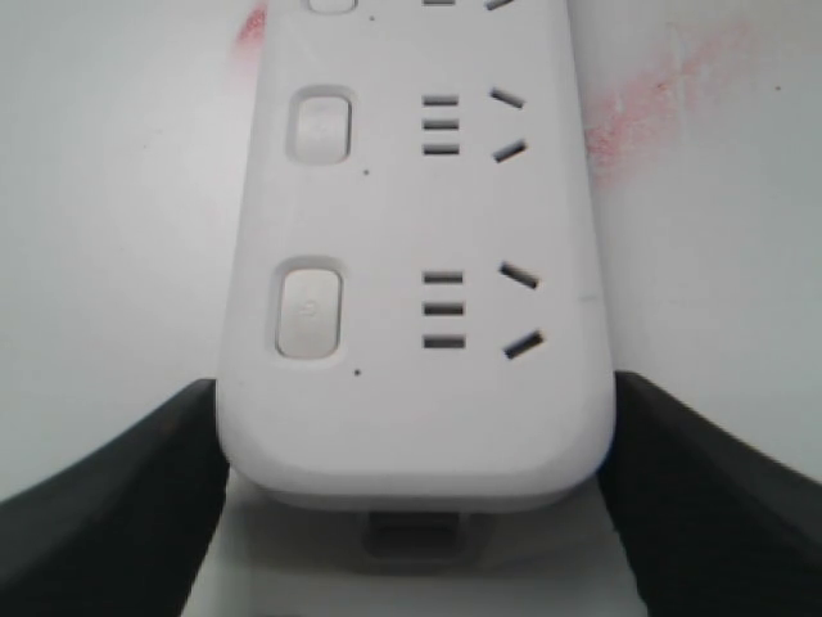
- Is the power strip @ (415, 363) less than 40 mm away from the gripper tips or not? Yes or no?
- Yes.
